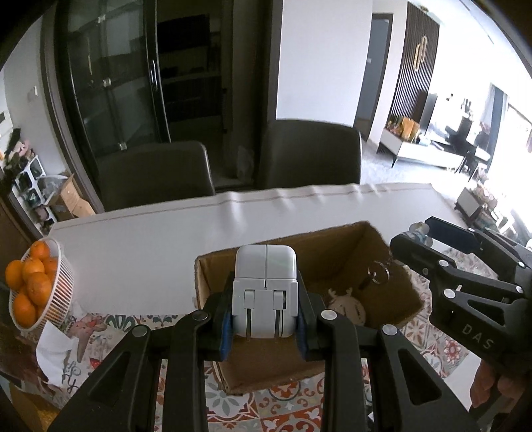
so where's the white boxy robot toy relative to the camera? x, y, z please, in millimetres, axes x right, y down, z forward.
(1, 30, 85)
